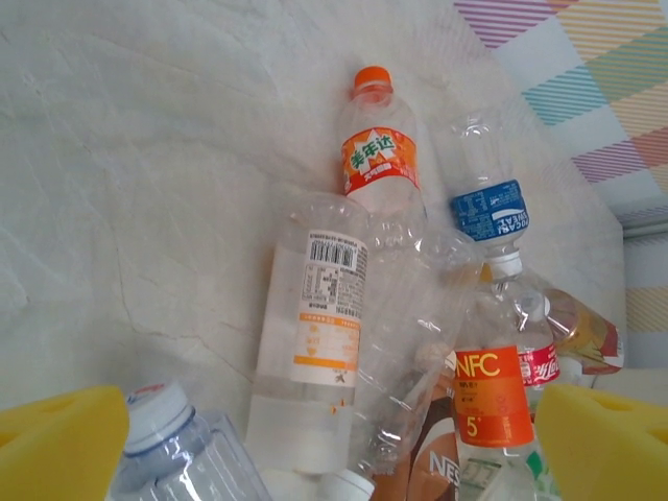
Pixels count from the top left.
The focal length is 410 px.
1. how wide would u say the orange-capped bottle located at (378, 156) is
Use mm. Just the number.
54
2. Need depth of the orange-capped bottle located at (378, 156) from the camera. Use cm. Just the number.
28.3
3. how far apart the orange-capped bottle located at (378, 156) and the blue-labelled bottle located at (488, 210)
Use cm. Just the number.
14.5
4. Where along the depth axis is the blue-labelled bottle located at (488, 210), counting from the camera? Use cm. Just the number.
37.2
